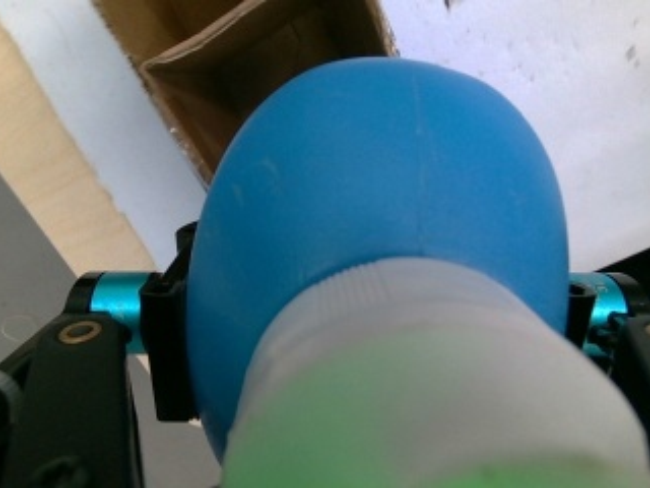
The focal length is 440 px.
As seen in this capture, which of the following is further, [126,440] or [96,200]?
[96,200]

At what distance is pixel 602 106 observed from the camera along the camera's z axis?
0.349 m

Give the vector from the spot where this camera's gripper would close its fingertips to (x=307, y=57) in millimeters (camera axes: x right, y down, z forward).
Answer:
(-18, -145, 211)

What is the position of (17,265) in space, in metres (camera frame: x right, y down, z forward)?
(-0.892, 0.062, 1.234)

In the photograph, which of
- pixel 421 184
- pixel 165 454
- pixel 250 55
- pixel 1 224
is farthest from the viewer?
pixel 165 454

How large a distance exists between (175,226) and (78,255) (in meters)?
0.092

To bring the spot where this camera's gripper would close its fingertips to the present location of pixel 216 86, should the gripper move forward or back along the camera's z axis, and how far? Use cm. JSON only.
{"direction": "forward", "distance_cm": 18.9}

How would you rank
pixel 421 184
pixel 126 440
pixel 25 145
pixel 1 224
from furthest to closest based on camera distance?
pixel 1 224 → pixel 25 145 → pixel 421 184 → pixel 126 440

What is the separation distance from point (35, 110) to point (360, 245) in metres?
0.362

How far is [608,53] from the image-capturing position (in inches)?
13.22

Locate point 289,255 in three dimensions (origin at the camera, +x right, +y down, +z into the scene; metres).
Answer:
(-0.007, 0.002, 0.083)

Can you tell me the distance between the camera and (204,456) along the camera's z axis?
133.1cm

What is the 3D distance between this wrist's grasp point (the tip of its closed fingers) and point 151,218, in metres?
0.296

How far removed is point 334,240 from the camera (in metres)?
0.081

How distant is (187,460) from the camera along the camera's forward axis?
1336 millimetres

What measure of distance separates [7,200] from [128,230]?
1083 millimetres

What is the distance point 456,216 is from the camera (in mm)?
83

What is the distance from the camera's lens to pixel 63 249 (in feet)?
1.220

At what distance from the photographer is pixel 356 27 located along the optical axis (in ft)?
0.741

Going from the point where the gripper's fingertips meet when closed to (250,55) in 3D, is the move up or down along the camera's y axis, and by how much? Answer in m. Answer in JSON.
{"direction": "up", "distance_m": 0.146}

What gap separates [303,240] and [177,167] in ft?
0.988

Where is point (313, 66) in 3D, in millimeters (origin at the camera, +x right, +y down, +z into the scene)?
(-9, -132, 327)

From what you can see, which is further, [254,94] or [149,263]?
[149,263]

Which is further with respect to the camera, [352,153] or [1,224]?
[1,224]

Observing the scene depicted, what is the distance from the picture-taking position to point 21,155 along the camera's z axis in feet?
1.134

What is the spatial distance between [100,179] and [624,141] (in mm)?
424
